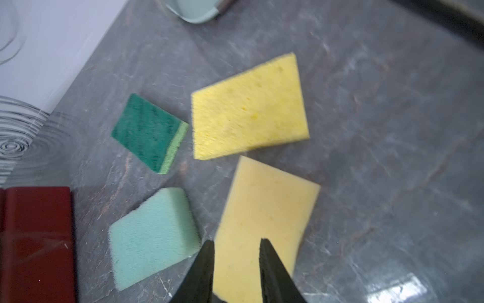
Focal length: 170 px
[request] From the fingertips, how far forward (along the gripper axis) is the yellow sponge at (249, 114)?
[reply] Looks like 106 mm.
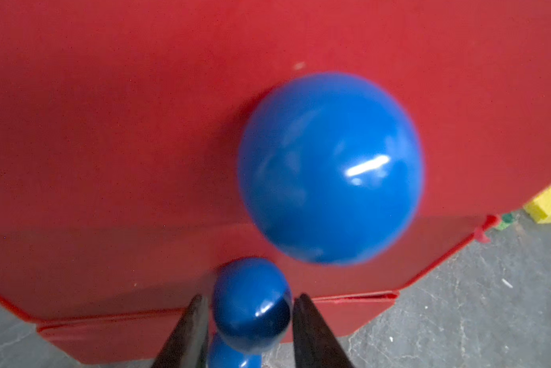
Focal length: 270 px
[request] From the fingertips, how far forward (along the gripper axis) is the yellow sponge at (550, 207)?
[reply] Looks like 187 mm.
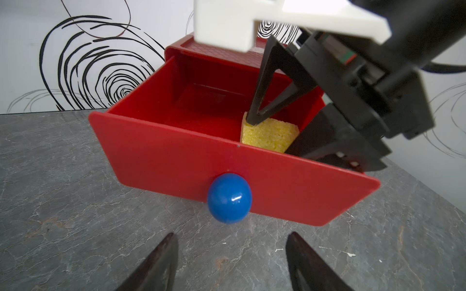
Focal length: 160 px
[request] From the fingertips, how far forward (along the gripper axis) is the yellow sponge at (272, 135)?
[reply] Looks like 109 mm.
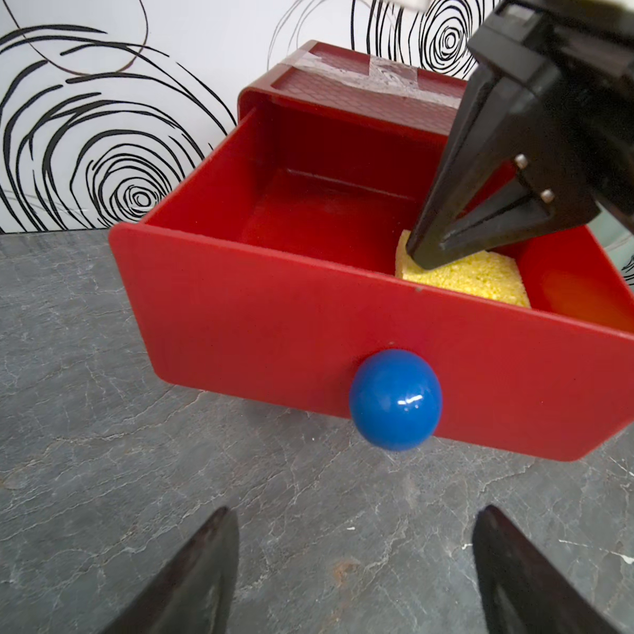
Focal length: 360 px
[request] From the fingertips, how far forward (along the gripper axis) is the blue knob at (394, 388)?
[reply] Looks like 29 mm.
